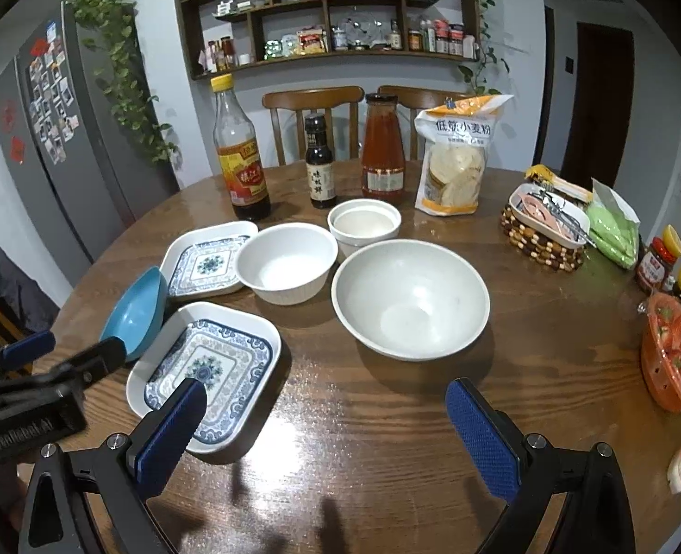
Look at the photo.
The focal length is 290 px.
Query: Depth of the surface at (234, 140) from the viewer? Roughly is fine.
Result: 36 centimeters, roughly.
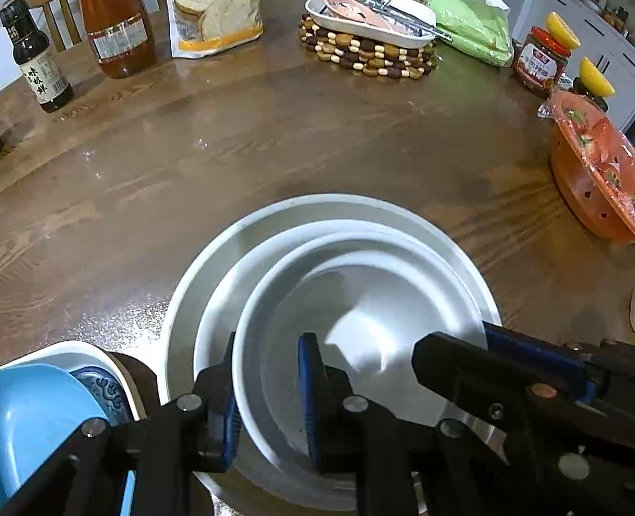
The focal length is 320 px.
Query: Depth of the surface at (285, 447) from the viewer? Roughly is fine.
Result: 8 centimeters, roughly.
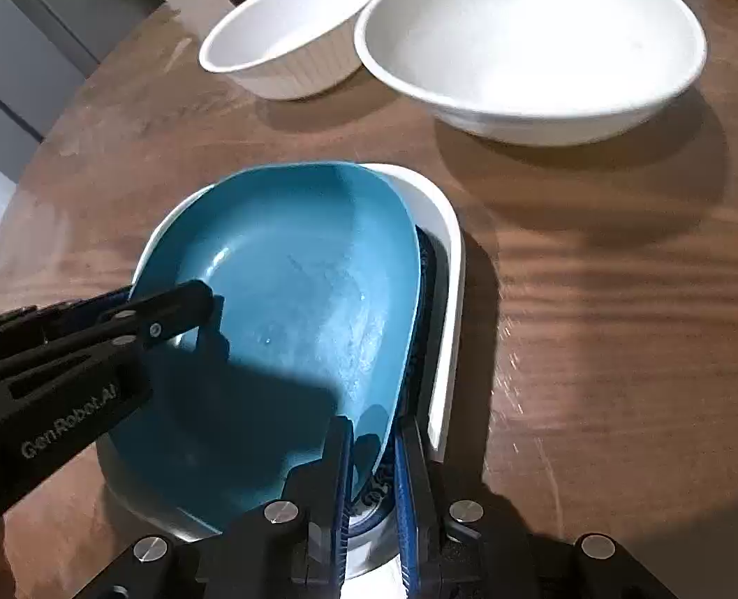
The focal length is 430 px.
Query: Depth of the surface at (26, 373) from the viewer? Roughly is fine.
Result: 8 centimeters, roughly.
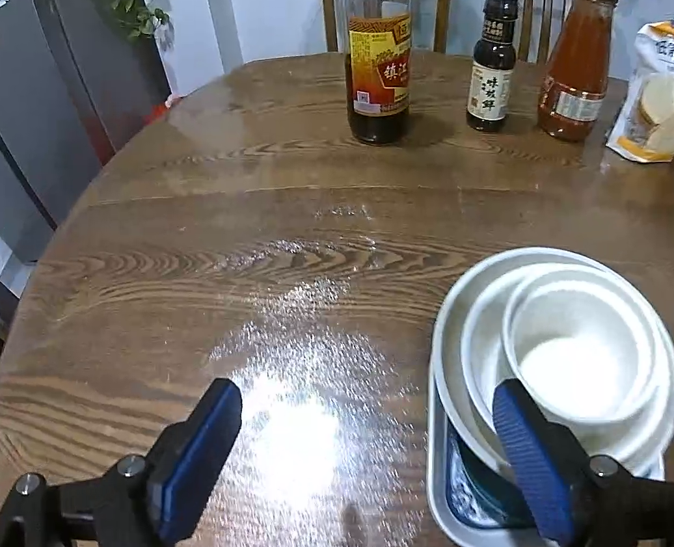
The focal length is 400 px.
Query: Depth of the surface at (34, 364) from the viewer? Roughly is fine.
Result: 27 centimeters, roughly.
